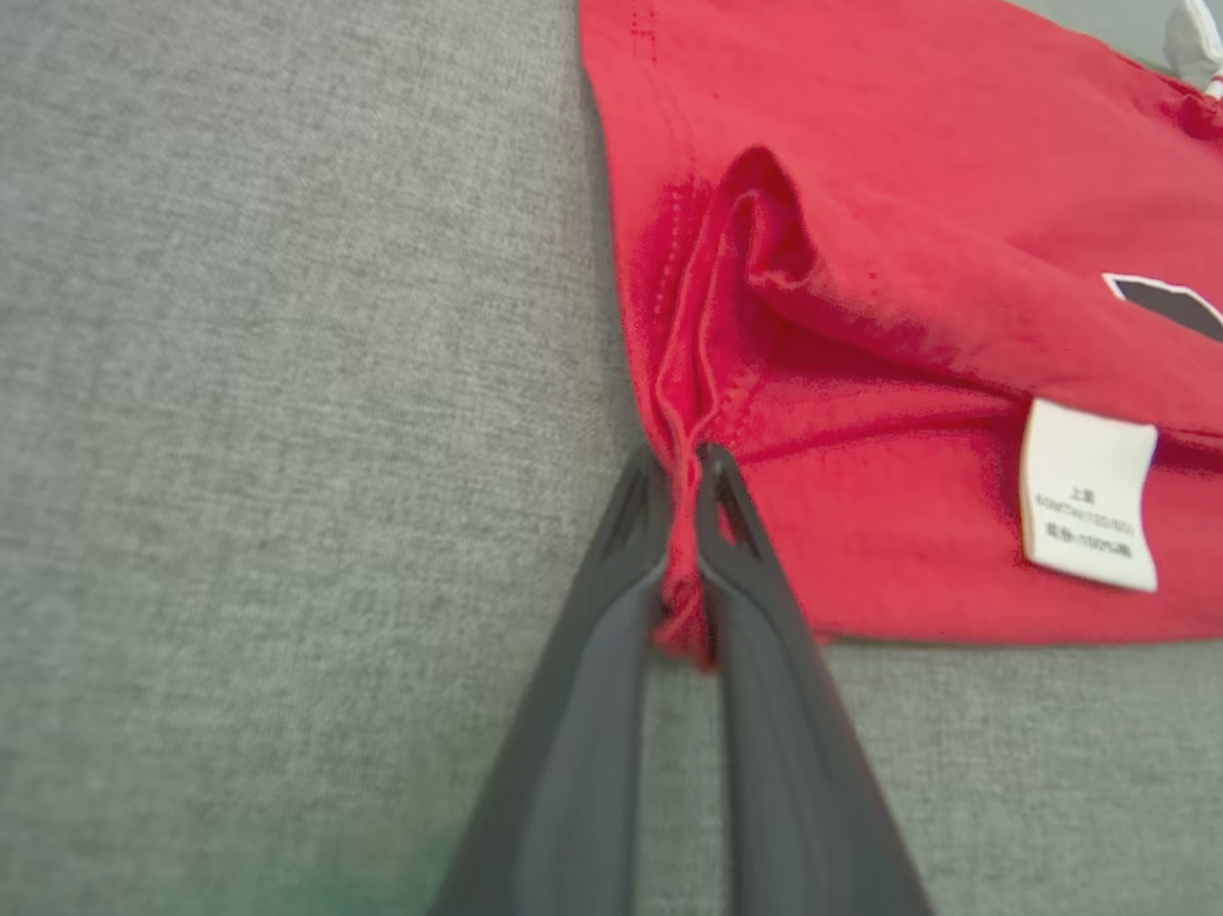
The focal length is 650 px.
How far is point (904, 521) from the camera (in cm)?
11.4
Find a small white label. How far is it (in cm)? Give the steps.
Location: (1082, 448)
Edges: (1088, 413), (1088, 578)
Size in the image = 578 - 413 = 165 px
Actual size: about 3.3 cm
Distance from the camera = focal length * actual size / size in the image = 650 * 3.3 / 165 = 13.0 cm
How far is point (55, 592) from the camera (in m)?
0.072
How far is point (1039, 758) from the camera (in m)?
0.108
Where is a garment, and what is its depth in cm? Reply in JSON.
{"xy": [894, 248], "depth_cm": 11.0}
